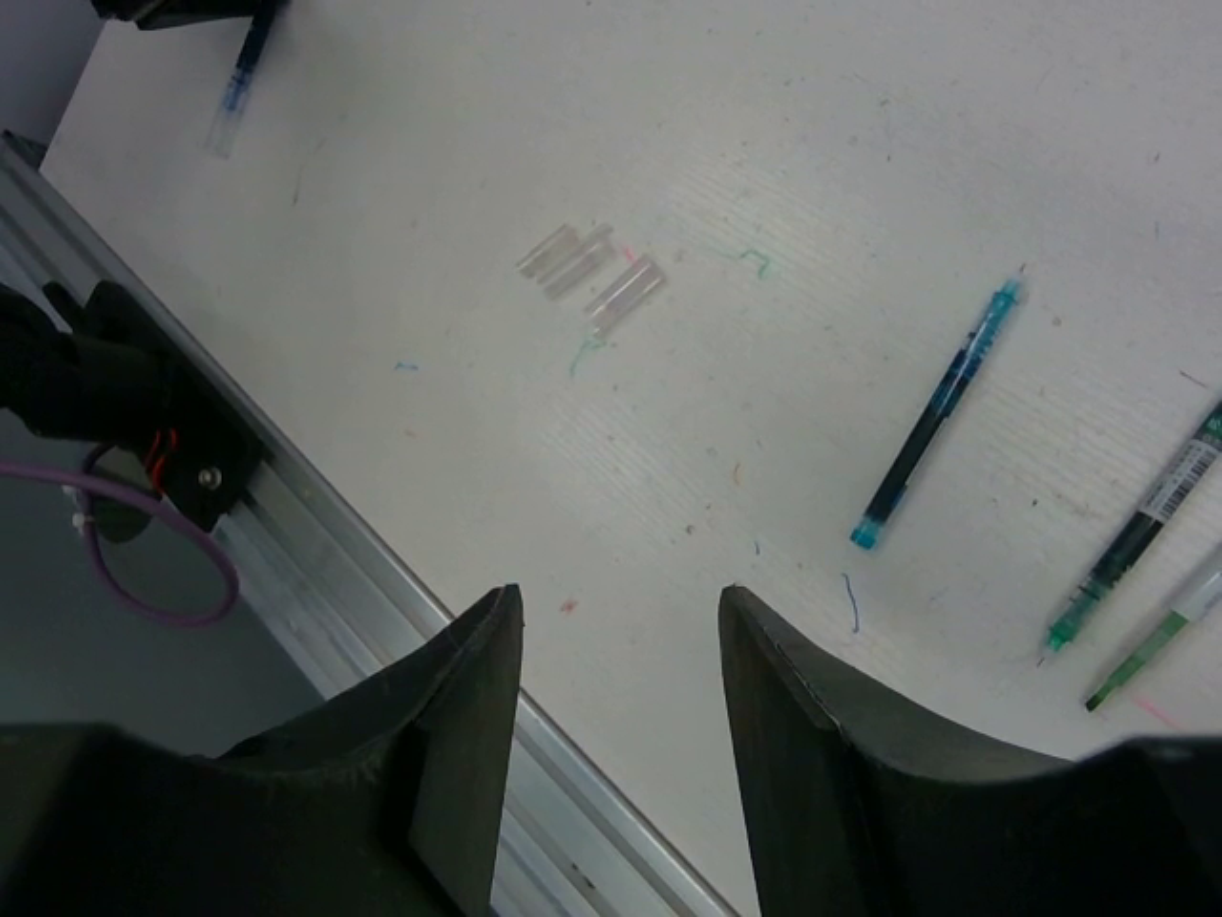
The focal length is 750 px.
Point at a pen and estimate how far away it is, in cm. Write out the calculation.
Pixel: (1012, 295)
Edge pixels: (858, 543), (1023, 272)
Apparent span = sqrt((1023 - 858)^2 + (543 - 272)^2) = 317 px
True span: about 12.1 cm
Distance from the camera = focal length * true span / apparent span = 750 * 12.1 / 317 = 28.6 cm
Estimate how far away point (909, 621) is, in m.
0.294
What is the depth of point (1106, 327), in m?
0.271
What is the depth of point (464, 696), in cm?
9.3
